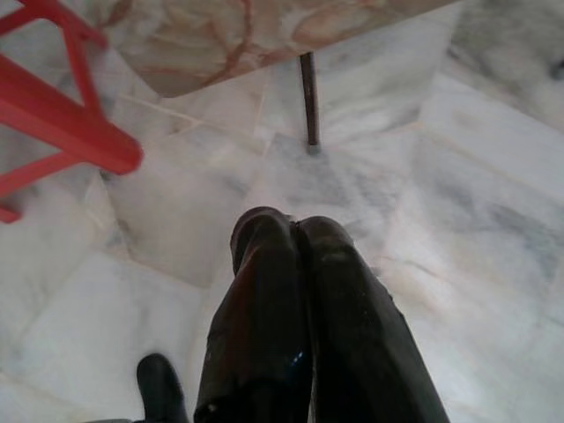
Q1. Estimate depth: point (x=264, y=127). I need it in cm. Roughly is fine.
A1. approximately 70 centimeters

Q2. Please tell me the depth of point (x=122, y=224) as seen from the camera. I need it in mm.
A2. approximately 706 millimeters

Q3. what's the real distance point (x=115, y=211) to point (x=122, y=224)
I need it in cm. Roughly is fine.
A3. approximately 3 centimeters

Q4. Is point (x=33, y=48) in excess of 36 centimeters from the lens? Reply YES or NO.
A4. YES

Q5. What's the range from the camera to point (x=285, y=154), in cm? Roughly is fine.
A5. approximately 69 centimeters

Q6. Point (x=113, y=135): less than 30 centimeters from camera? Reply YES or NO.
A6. NO

